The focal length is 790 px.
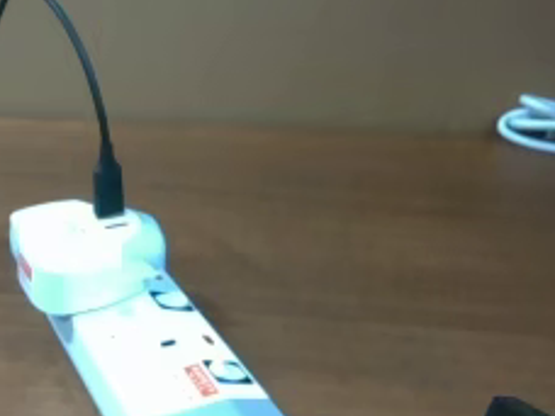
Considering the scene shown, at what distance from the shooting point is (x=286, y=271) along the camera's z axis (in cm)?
47.5

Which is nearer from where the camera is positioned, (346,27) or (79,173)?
(79,173)

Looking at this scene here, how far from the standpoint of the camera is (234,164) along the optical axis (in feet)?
1.934

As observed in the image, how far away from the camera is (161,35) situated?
0.611 metres

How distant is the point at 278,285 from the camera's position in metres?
0.461

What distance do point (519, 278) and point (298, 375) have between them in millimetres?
173

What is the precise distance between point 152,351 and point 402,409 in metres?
0.119

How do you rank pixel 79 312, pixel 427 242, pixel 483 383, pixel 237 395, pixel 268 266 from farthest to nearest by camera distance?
1. pixel 427 242
2. pixel 268 266
3. pixel 483 383
4. pixel 79 312
5. pixel 237 395

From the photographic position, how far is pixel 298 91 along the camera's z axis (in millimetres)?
658

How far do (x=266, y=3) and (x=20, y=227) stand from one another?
0.292 meters

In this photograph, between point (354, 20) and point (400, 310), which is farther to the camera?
point (354, 20)

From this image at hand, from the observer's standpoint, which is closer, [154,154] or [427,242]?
[427,242]

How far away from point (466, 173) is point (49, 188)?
30.7 cm

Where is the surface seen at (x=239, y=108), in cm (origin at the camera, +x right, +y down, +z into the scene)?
(-3.2, -8.2, 65.6)

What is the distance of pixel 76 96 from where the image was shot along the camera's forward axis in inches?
24.50

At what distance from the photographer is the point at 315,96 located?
2.177 feet

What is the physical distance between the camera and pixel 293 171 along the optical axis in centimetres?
59.0

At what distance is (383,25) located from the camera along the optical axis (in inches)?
25.35

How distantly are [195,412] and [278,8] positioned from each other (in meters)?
0.378

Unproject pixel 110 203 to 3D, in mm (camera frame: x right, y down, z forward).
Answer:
(-81, -2, 382)

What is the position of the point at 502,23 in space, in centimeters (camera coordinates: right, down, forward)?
(17.1, -14.6, 66.2)

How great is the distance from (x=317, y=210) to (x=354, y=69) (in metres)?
0.162

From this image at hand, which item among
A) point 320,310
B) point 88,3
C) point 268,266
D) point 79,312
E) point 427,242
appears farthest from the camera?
point 88,3
